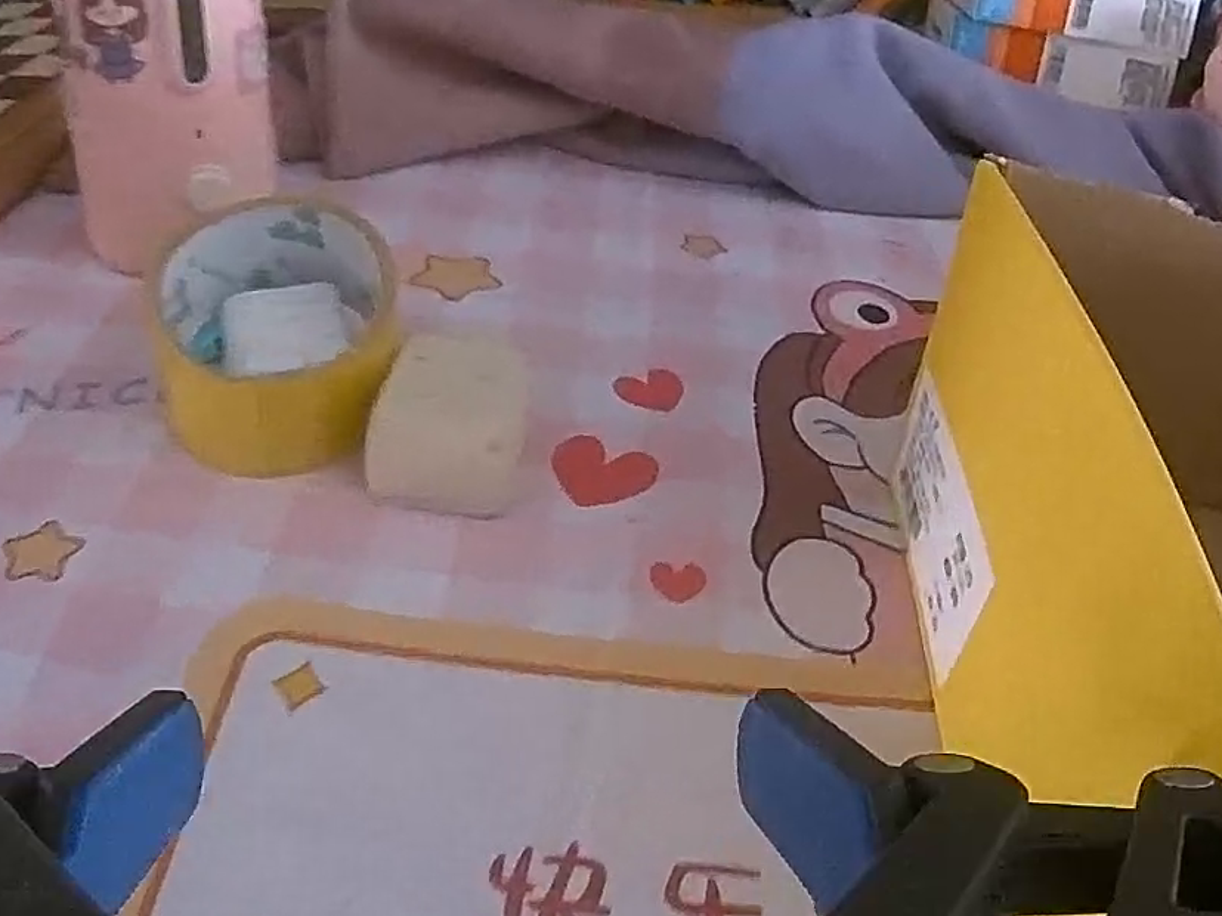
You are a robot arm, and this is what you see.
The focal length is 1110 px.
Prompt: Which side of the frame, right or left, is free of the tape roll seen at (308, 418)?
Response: Right

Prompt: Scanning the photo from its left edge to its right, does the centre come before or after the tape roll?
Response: After

